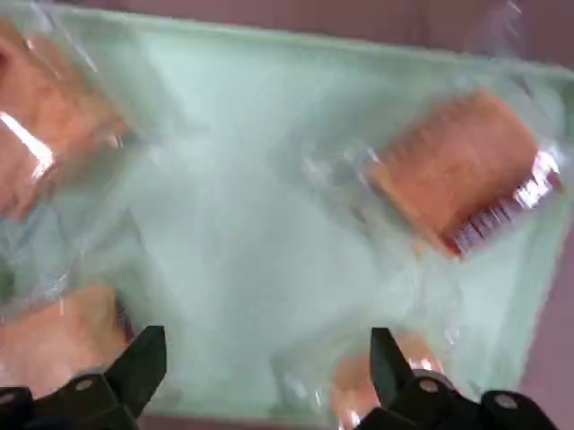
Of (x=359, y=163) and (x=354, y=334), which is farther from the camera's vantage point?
(x=354, y=334)

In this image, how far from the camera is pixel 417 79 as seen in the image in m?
0.209

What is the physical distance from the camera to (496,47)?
0.675 ft

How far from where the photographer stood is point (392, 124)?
0.215m

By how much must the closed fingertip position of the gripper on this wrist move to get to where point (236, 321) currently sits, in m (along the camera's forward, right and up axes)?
(0.089, -0.028, -0.021)

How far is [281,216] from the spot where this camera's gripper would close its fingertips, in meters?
0.090

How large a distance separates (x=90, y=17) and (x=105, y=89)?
38 millimetres

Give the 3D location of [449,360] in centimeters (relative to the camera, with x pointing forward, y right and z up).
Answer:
(25.5, 11.9, -10.4)

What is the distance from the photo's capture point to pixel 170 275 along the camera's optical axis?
237 millimetres

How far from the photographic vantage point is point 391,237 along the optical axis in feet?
0.760

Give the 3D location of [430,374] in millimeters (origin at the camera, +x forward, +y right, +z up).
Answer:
(105, 43, -47)

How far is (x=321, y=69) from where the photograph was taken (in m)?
0.208

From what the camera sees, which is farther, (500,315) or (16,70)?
(500,315)

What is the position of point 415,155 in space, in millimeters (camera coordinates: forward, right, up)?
(197, 72, 37)

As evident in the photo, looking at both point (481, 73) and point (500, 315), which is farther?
point (500, 315)

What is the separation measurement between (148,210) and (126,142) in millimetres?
44

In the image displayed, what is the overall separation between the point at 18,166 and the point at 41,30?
0.259 feet

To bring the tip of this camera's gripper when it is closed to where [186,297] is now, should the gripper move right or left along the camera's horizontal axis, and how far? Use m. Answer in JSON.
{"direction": "left", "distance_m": 0.063}

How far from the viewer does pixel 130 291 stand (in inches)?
9.42

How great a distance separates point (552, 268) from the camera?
237mm

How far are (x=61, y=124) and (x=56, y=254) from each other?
9.1 centimetres

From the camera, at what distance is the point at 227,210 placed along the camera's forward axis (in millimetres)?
227

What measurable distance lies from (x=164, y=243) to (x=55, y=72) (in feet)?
0.383

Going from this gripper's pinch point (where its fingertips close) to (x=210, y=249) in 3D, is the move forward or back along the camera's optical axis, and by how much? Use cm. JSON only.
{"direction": "forward", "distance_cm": 7.7}

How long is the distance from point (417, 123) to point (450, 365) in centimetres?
17.8
